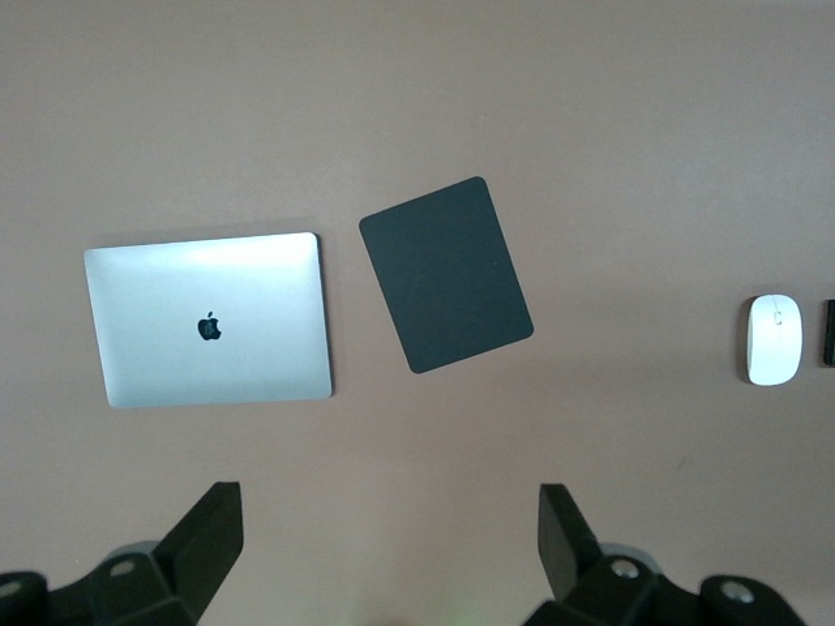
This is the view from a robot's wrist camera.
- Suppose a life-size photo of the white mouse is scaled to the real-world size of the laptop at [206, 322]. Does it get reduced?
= no
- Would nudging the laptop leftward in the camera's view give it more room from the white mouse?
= yes
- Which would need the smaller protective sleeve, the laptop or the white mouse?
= the white mouse
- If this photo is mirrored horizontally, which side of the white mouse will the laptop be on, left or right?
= right
